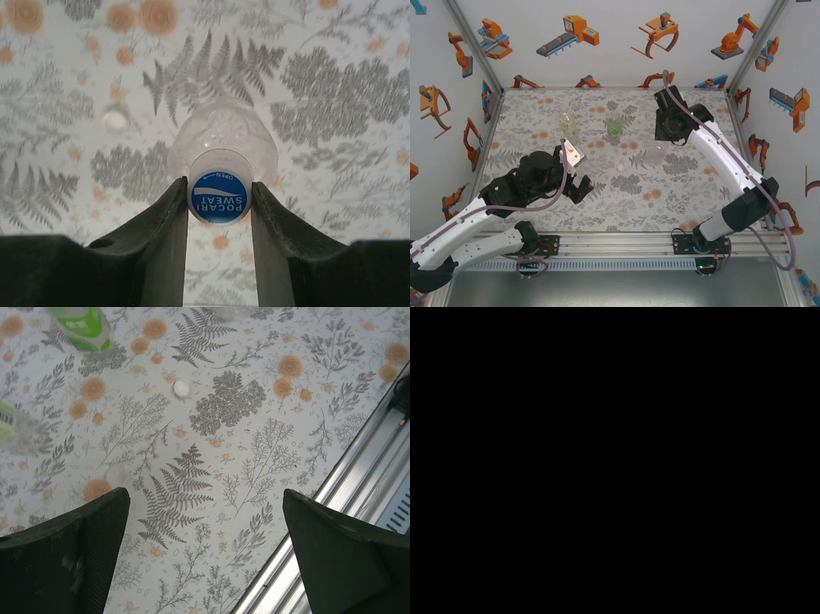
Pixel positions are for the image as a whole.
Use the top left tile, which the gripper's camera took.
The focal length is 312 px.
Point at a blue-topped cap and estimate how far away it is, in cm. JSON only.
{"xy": [220, 196], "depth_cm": 11.7}
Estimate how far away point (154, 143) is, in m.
0.36
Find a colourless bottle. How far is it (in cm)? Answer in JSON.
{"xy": [221, 137], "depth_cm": 18.6}
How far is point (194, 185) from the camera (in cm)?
13.4
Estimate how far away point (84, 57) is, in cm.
34.3
